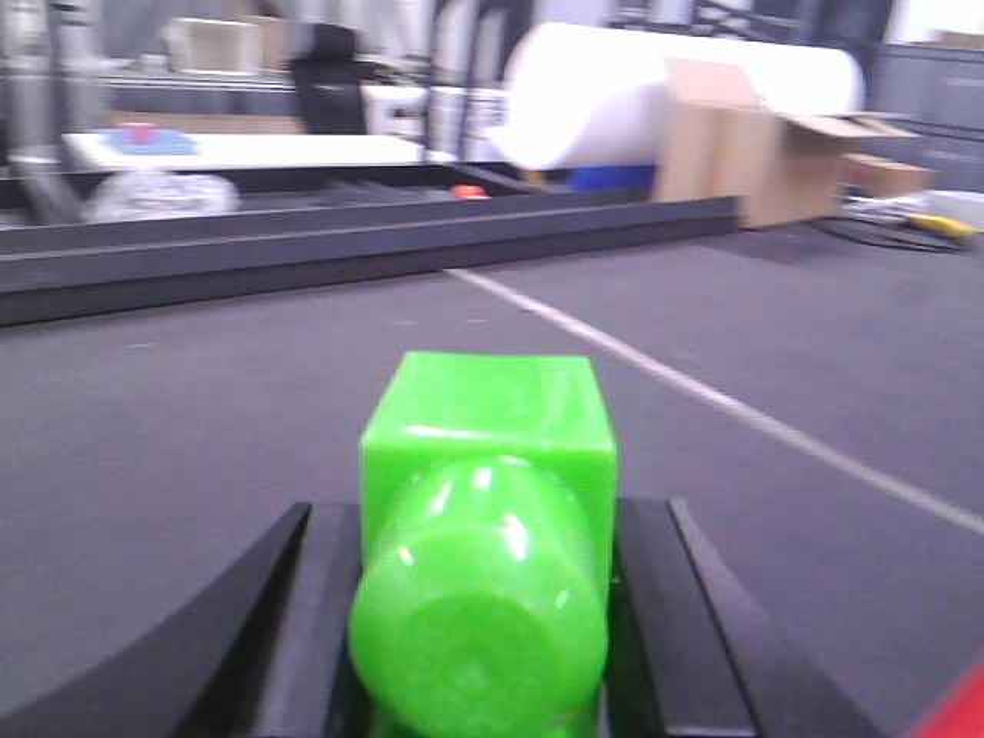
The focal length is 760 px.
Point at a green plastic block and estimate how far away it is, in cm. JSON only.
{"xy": [480, 641], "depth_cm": 8.7}
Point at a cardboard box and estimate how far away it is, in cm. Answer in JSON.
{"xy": [729, 146], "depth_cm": 169.5}
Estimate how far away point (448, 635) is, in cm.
8.7
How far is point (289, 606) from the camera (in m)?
0.100
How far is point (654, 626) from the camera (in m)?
0.090
